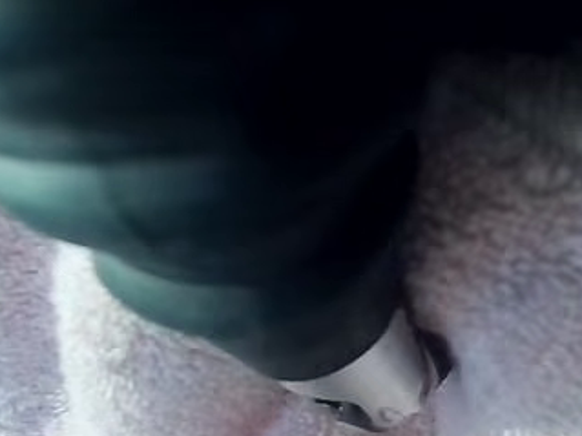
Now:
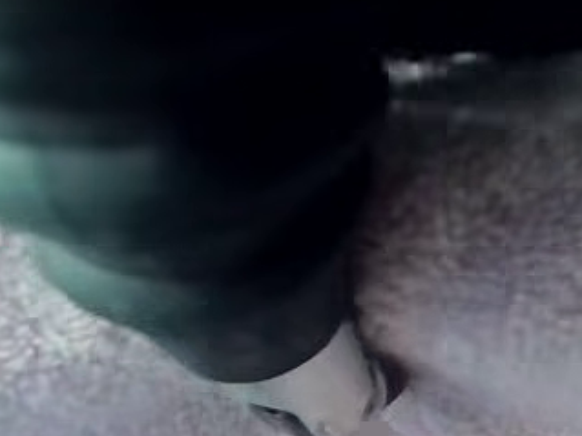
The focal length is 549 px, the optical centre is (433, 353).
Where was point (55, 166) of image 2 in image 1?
on the gripper
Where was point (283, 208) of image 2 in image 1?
on the gripper
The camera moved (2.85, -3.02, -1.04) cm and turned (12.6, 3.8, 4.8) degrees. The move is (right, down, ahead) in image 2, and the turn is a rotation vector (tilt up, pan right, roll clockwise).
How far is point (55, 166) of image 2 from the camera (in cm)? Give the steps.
Match in image 1: it moves with the camera, so can't triangulate
Estimated depth ~ 5.0 cm
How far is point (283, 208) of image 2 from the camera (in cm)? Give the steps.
Match in image 1: it moves with the camera, so can't triangulate
Estimated depth ~ 6.2 cm
